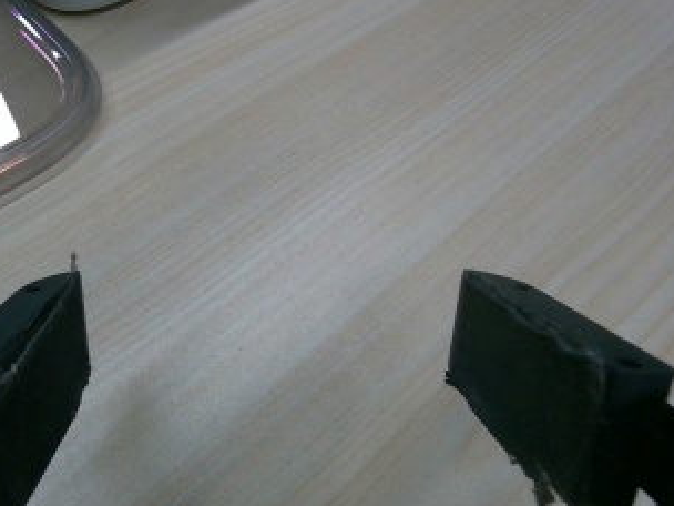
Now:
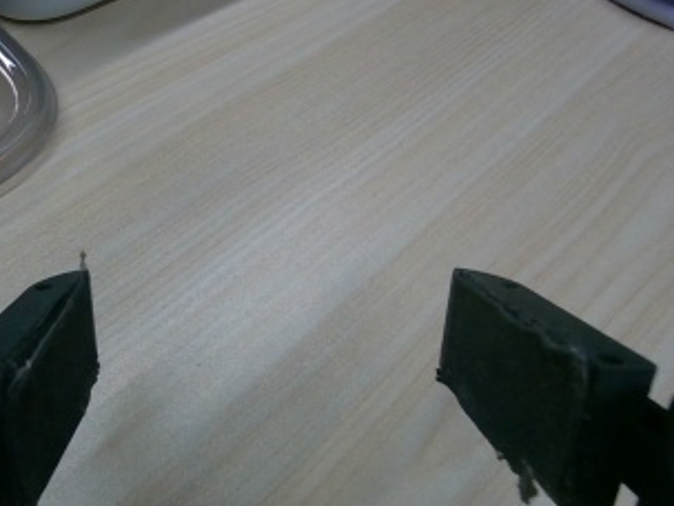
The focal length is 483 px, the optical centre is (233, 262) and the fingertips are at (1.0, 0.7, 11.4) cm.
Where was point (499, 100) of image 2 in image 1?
[550, 86]
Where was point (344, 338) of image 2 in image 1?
[370, 340]
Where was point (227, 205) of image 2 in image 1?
[267, 191]
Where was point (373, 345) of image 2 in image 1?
[401, 347]
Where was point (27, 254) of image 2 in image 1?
[72, 237]
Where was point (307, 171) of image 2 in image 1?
[348, 158]
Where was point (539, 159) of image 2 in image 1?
[591, 147]
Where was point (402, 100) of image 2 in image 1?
[447, 87]
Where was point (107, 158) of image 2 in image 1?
[149, 144]
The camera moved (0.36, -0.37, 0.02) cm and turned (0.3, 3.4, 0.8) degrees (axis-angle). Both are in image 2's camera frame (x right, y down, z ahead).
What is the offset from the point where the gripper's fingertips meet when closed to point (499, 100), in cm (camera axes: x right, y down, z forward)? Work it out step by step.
In image 1: (550, 86)
Lens distortion: small
Corrected for the turn = (550, 86) rotated by (-0.3, -3.4, -0.8) degrees = (508, 91)
Shift in x = 508 - 499 = 9 px, too small to triangulate
Depth by eye: about 18.7 cm
Right of the camera = (x - centre x) * depth / focal length = (499 - 233) * 18.7 / 483 = 10.3 cm
Down from the camera = (y - centre y) * depth / focal length = (100 - 262) * 18.7 / 483 = -6.3 cm
From the fingertips = (right, down, depth) - fingertips = (10.3, -6.3, 18.7) - (1.0, 0.7, 11.4) = (9.3, -7.0, 7.3) cm
Would the fingertips close on that exact spot? no
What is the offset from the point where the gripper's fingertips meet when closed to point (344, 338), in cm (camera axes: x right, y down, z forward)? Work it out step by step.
In image 1: (370, 340)
Lens distortion: small
Corrected for the turn = (370, 340) rotated by (-0.3, -3.4, -0.8) degrees = (341, 340)
Shift in x = 341 - 344 = -3 px, too small to triangulate
Depth by eye: about 13.4 cm
Right of the camera = (x - centre x) * depth / focal length = (344 - 233) * 13.4 / 483 = 3.1 cm
Down from the camera = (y - centre y) * depth / focal length = (338 - 262) * 13.4 / 483 = 2.1 cm
From the fingertips = (right, down, depth) - fingertips = (3.1, 2.1, 13.4) - (1.0, 0.7, 11.4) = (2.1, 1.4, 2.0) cm
Would the fingertips close on that exact spot? no
